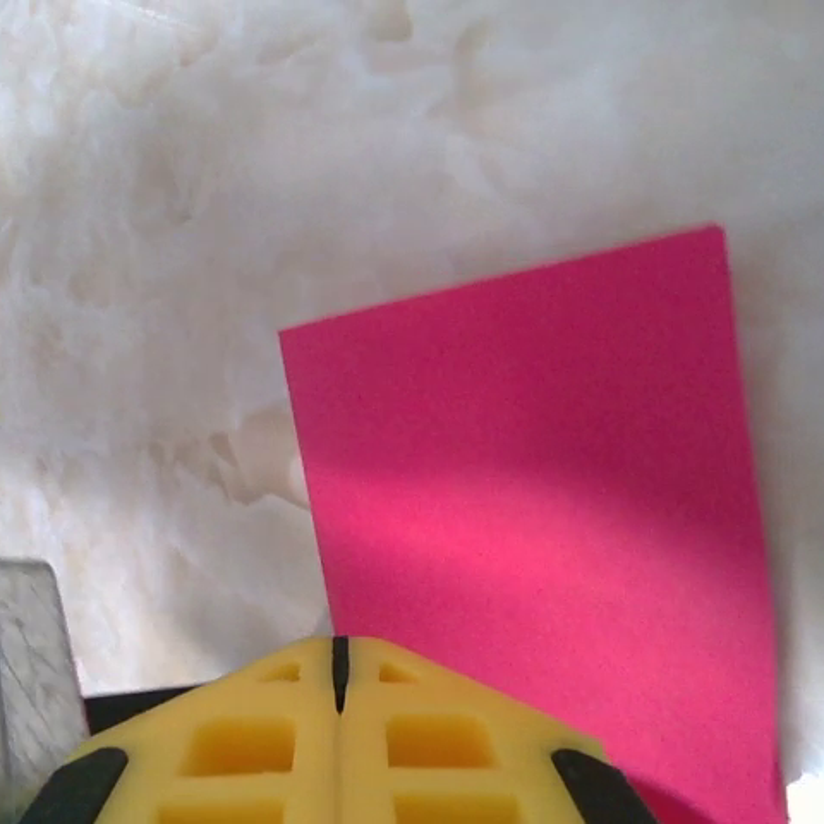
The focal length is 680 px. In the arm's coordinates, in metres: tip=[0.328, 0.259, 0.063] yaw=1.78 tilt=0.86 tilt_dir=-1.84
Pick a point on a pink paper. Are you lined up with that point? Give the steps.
Pink paper: at (527, 442)
Spot straight below the gripper: (533, 585)
Error right in the picture ≈ -0.002 m
Error up in the picture ≈ 0.028 m
Picture right, in the arm's axes = (cos(yaw), sin(yaw)) = (cos(1.78), sin(1.78)) = (-0.208, 0.978)
Picture up, in the arm's axes = (-sin(yaw), cos(yaw)) = (-0.978, -0.208)
Move = error right × picture right + error up × picture up = -0.002 × (-0.208, 0.978) + 0.028 × (-0.978, -0.208) = (-0.027, -0.008) m
Goal = tip + move = (0.328, 0.259) + (-0.027, -0.008) = (0.301, 0.251) m
Length of the move = √((-0.027)² + (-0.008)²) = 0.028 m
Lined up (within 0.02 m)? 0.028 ≥ 0.02, so no
